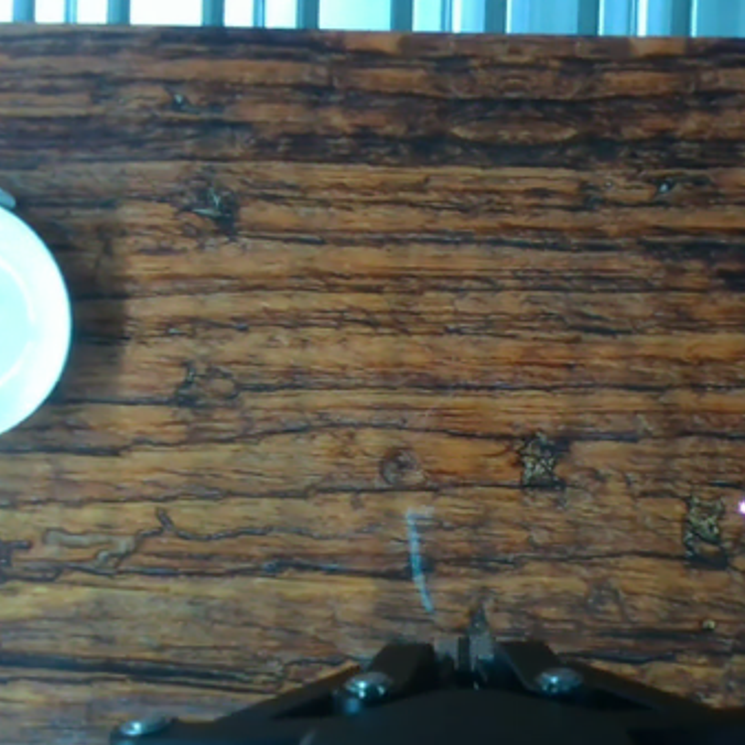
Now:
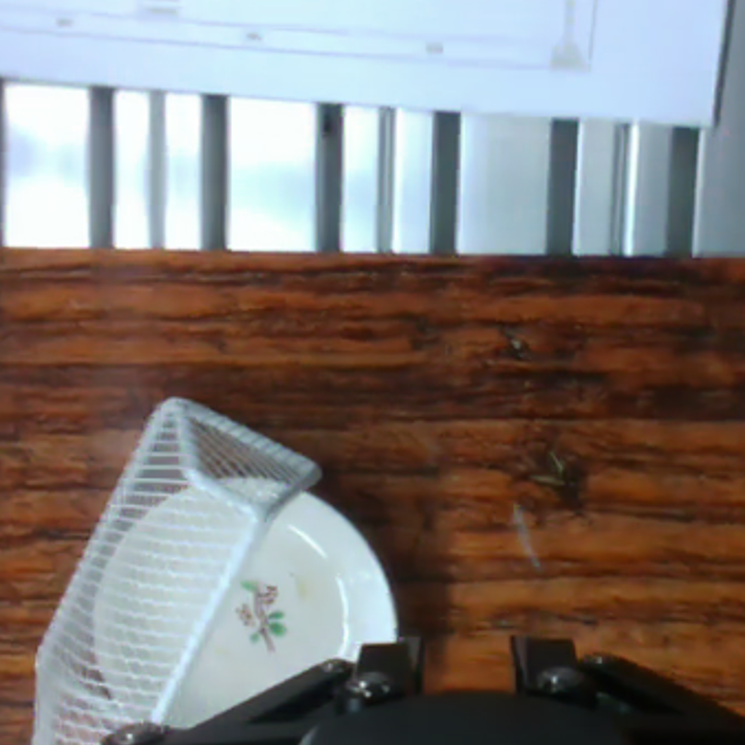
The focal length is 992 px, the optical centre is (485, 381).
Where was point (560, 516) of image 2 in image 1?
[218, 242]
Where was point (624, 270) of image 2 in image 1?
[263, 39]
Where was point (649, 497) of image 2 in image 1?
[287, 224]
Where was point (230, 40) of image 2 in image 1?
out of view
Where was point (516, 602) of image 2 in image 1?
[182, 314]
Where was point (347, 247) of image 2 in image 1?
[39, 18]
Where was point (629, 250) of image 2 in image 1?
[269, 23]
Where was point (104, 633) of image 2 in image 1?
out of view
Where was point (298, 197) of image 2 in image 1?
out of view
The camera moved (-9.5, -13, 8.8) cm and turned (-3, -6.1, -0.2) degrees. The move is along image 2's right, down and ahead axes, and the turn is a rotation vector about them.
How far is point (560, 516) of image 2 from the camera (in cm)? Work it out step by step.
Match in image 1: (218, 242)
Lens distortion: small
Without the rotation = (218, 242) rotated by (3, 6.1, 0.2) degrees = (327, 192)
Shift in y = 192 - 516 = -324 px
Pixels from centre = 192 - 381 = -189 px
Depth = (focal length * move down - pixels from centre * move ahead) / shift = (992 * (-13) - (-189) * 8.8) / (-324) = (-12896 - (-1663.2)) / (-324) = -11232.8 / (-324) = 34.7 cm
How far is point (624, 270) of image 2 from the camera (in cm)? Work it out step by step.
Match in image 1: (263, 39)
Lens distortion: small
Without the rotation = (263, 39) rotated by (3, 6.1, 0.2) degrees = (370, -14)
Shift in y = -14 - 270 = -284 px
Pixels from centre = -14 - 381 = -395 px
Depth = (focal length * move down - pixels from centre * move ahead) / shift = (992 * (-13) - (-395) * 8.8) / (-284) = (-12896 - (-3476)) / (-284) = -9420 / (-284) = 33.2 cm
